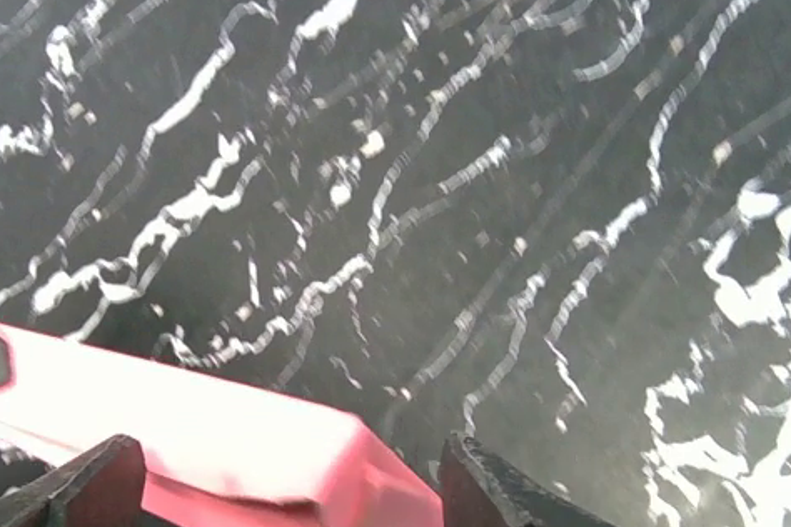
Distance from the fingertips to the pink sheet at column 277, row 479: 9 mm.
